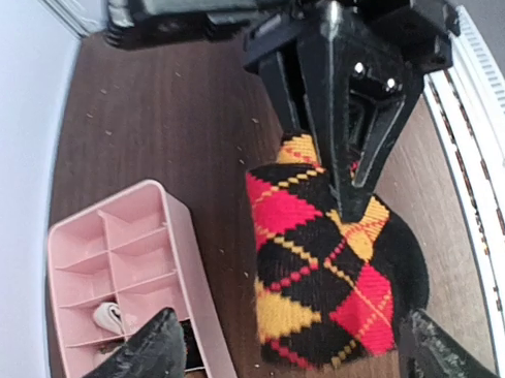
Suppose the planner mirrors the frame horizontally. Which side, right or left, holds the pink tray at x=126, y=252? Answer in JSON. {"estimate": "right"}
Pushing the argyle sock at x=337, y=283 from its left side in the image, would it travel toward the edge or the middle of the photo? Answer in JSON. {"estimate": "the edge"}
